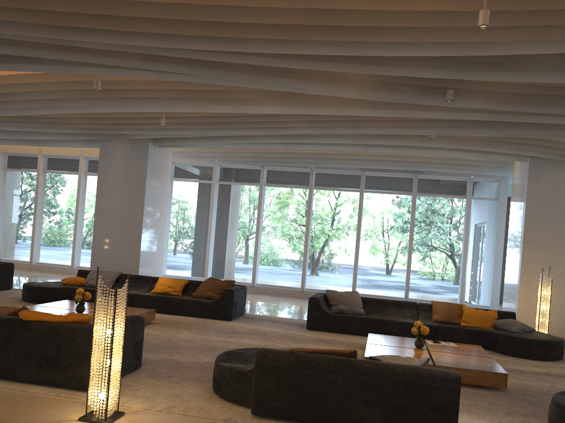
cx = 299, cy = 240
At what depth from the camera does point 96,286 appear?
3811 millimetres

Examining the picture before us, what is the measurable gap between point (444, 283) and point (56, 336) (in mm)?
10317

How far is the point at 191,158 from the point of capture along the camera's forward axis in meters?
13.8

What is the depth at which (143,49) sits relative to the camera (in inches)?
217

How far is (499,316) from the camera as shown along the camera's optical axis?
8.50 m

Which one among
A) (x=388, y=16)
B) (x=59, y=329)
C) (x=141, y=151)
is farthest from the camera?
(x=141, y=151)

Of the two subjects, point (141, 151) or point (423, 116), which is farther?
point (141, 151)

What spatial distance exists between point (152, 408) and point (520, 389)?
4.12m

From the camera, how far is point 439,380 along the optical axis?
12.6 ft

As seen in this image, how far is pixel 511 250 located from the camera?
10.8 m

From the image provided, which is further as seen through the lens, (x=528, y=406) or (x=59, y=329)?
(x=528, y=406)

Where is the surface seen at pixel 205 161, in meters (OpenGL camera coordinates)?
(-2.64, 2.20, -13.74)

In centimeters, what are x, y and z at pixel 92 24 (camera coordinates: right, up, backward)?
(-217, 226, -514)

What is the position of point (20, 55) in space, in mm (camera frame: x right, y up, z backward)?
(-3382, 2241, -5937)

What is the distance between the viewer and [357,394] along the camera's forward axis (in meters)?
3.92

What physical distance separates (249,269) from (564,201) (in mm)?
7920

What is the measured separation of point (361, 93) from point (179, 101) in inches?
125

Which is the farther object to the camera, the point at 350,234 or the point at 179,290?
the point at 350,234

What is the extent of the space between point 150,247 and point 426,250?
7027mm

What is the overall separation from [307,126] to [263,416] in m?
5.97

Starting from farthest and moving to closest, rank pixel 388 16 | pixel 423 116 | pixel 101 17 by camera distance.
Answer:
pixel 423 116
pixel 101 17
pixel 388 16

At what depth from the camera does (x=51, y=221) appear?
14.8 meters

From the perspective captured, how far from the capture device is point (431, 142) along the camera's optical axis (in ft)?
30.2
